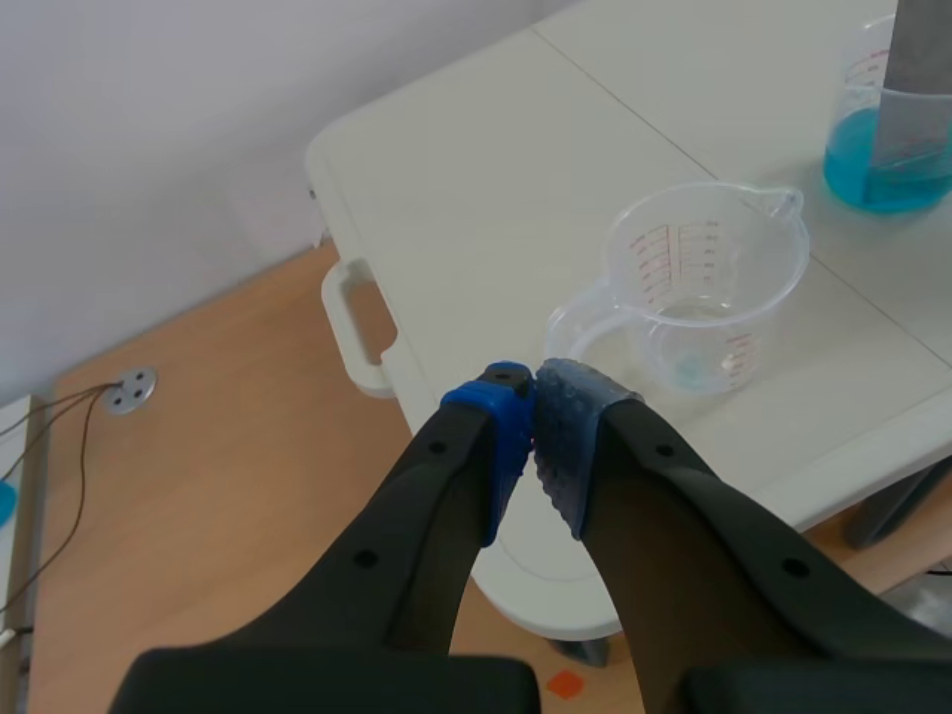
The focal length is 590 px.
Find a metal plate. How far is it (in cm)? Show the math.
Pixel: (137, 383)
Edges: (109, 411), (152, 368)
Size in pixels = sqrt((152 - 109)^2 + (411 - 368)^2) = 61 px
Real size ≈ 7.4 cm
Distance from the camera = focal length * real size / size in pixels = 590 * 7.4 / 61 = 71.6 cm
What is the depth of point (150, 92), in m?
0.627
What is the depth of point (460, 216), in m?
0.460
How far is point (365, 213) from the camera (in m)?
0.489
